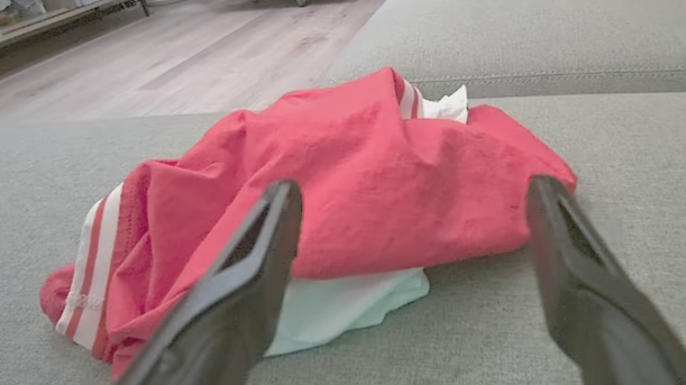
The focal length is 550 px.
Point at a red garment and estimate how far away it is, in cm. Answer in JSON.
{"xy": [412, 183], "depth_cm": 22.9}
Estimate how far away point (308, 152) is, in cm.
23.7
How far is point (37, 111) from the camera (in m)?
1.763
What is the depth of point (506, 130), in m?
0.315
